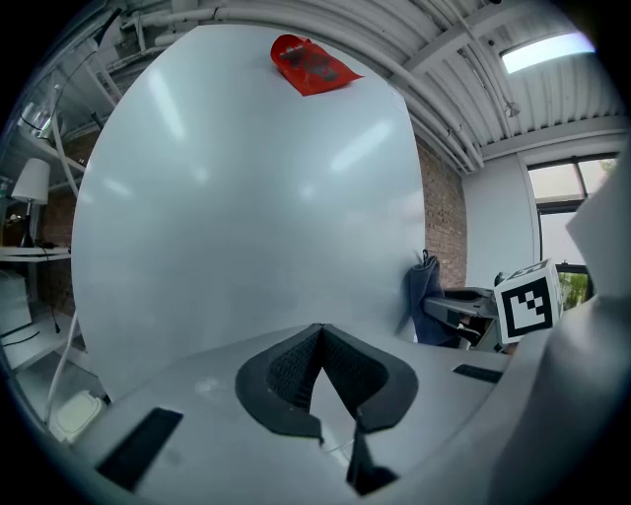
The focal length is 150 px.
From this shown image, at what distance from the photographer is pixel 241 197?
4.77 inches

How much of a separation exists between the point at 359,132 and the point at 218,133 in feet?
0.59

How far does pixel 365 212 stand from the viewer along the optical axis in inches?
7.06

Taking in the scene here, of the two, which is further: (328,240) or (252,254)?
(328,240)

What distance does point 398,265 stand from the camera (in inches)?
8.32

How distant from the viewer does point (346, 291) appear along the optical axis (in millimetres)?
169

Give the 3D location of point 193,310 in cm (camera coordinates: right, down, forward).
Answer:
(-11.0, 5.2, 10.5)

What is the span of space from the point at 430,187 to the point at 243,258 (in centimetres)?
183.8

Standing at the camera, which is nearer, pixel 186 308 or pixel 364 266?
pixel 186 308

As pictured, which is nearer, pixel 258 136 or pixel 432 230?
pixel 258 136

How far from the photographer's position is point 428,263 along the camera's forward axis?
213mm

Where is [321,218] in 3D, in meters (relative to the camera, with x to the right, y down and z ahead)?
(0.004, -0.035, 0.154)

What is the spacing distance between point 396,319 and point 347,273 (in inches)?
5.32

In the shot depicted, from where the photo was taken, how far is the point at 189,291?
10.4 cm

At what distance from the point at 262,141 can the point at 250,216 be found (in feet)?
0.26

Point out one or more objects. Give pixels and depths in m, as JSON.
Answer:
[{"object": "fridge", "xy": [245, 198], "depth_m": 0.123}]

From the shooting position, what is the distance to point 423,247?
0.811 ft

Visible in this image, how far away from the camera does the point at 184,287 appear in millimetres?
102
